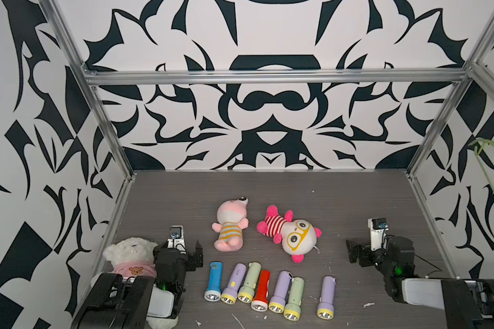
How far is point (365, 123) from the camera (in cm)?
110.8
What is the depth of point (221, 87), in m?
0.99
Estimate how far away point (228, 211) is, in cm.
100.4
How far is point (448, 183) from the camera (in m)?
1.05
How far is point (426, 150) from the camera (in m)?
1.17
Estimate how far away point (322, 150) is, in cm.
120.2
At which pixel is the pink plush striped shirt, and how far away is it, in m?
(233, 218), 0.995 m
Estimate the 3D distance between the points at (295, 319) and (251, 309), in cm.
12.5
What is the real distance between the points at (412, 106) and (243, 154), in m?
0.64
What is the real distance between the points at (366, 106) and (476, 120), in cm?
32.6
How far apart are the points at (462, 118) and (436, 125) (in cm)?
10.2
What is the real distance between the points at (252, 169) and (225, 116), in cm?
27.6
